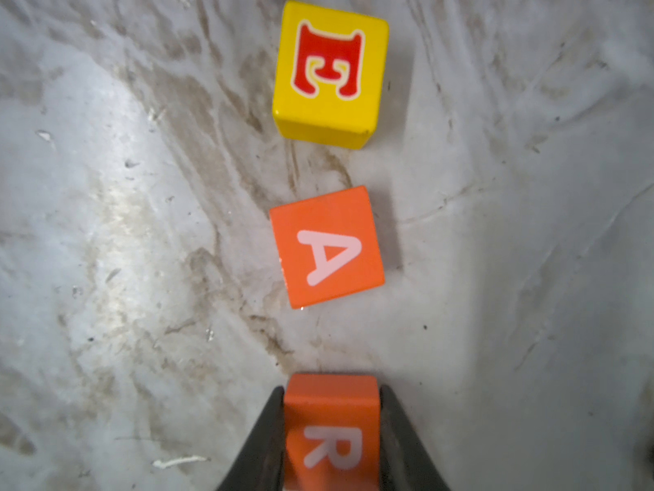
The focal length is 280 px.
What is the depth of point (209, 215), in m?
0.092
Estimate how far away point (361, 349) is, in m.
0.100
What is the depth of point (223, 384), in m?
0.097
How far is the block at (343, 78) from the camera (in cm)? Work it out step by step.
Physical size ≈ 2.9 cm
Edge pixels: (276, 68), (382, 84)
Apparent size = sqrt((382 - 276)^2 + (84 - 68)^2) = 107 px
Depth = focal length * physical size / apparent size = 280 * 2.9 / 107 = 7.6 cm
